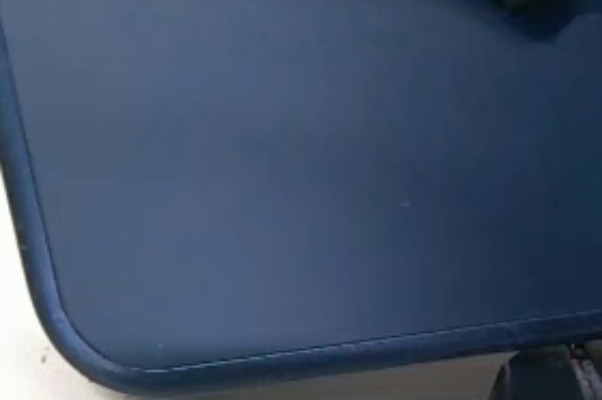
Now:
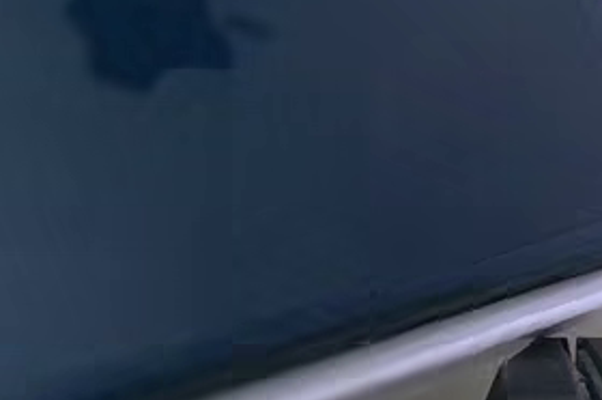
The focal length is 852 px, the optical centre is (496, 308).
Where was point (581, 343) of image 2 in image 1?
on the gripper
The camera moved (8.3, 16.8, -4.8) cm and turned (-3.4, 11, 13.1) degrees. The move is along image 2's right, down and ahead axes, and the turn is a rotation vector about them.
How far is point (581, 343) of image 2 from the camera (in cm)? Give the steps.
Same point in image 1: it moves with the camera, so can't triangulate
Estimated depth: about 8.9 cm
